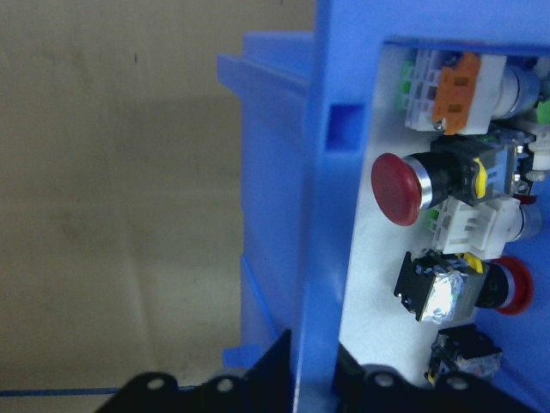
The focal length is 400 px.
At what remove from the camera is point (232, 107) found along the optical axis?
1.017ft

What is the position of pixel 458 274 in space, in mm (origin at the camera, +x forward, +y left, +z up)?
(238, -108, -41)

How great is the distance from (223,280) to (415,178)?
230 millimetres

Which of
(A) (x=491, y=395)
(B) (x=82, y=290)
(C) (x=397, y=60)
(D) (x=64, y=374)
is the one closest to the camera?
(A) (x=491, y=395)

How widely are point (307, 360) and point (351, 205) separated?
0.047 meters

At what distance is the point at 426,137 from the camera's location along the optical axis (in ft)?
0.761

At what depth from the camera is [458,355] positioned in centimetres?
28.1

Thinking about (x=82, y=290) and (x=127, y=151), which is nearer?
(x=127, y=151)

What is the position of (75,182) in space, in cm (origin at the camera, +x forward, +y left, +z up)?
(33.2, 17.0, 1.9)

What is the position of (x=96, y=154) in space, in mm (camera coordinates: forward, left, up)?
(322, 147, 42)

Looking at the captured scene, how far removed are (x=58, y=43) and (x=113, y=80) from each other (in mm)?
43

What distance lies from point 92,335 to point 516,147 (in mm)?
405

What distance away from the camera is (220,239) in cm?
36.1

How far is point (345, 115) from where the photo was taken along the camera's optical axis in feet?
0.276

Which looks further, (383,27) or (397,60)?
(397,60)

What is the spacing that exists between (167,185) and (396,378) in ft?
0.868

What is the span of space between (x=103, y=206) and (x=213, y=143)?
11.2cm

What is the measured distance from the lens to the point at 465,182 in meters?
0.211

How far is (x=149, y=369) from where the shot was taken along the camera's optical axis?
429 mm

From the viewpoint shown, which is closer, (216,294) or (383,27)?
(383,27)

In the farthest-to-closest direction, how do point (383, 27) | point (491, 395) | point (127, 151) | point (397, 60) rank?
point (127, 151) > point (397, 60) > point (491, 395) > point (383, 27)

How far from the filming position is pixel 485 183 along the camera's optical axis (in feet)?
0.684

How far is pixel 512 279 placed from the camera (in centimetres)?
25.3
